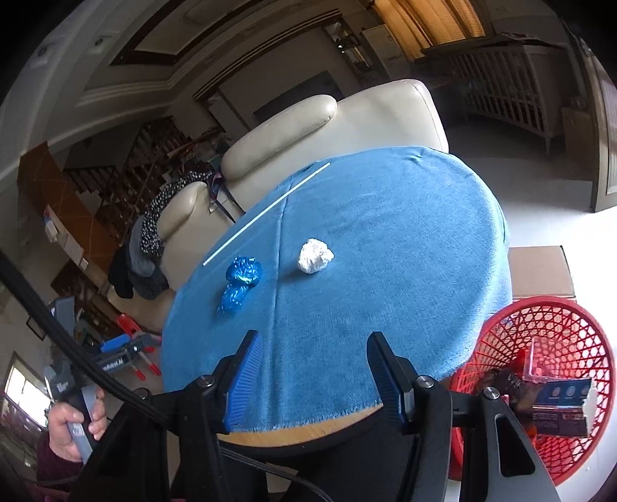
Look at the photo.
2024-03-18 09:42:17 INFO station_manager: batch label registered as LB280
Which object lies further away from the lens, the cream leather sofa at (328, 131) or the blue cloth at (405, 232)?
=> The cream leather sofa.
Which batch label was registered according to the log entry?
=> The registered batch label was LB280.
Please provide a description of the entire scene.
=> The photograph shows a tilted, wide-angle view of a room in which a table covered with a blue cloth holds a crumpled white item, a shiny blue wrapper and a long thin white stick. Black gripper jaws extend into the foreground, and a red plastic basket containing packages stands to the right. Cream-coloured seating is visible behind the table, and a person's hand holds a device at the left edge.
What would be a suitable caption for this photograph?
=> Gripper facing a cloth-covered table indoors
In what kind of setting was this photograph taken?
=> The photograph appears to have been taken in the living area of a home.
